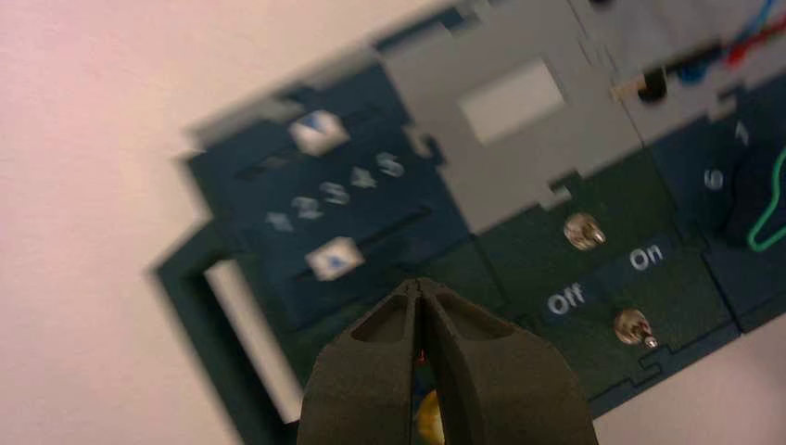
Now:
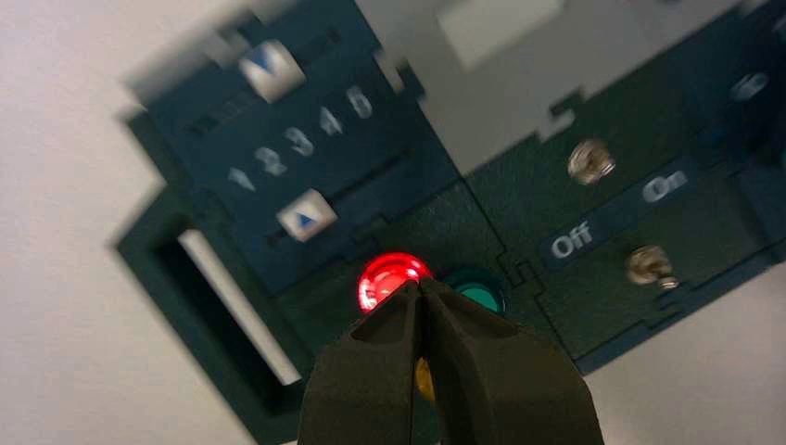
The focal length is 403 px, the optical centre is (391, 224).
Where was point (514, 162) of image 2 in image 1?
[518, 227]
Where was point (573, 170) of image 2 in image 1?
[568, 237]
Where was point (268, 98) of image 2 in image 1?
[315, 153]
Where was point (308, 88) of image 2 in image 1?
[347, 150]
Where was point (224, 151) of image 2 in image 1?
[267, 195]
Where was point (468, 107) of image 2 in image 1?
[481, 176]
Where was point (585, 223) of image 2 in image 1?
[577, 285]
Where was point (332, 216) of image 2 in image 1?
[360, 260]
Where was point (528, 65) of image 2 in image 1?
[533, 147]
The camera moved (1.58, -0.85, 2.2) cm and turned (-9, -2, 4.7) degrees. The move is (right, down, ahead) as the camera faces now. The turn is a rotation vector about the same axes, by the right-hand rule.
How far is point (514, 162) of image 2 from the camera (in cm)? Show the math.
In image 1: (518, 227)
Lens distortion: small
With the camera's turn undone = (518, 227) rotated by (9, 2, -4.7) degrees = (533, 152)
Parallax in x = 533 - 514 = 19 px
Pixels from centre = 533 - 391 = 142 px
Depth = (focal length × move right - pixels from centre × move ahead) / parallax = (403 × 1.58 - 142 × 2.2) / 19 = (636.74 - 312.4) / 19 = 324.34 / 19 = 17.1 cm
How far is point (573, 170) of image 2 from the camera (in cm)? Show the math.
In image 1: (568, 237)
Lens distortion: small
With the camera's turn undone = (568, 237) rotated by (9, 2, -4.7) degrees = (585, 158)
Parallax in x = 585 - 573 = 12 px
Pixels from centre = 585 - 391 = 194 px
Depth = (focal length × move right - pixels from centre × move ahead) / parallax = (403 × 1.58 - 194 × 2.2) / 12 = (636.74 - 426.8) / 12 = 209.94 / 12 = 17.5 cm
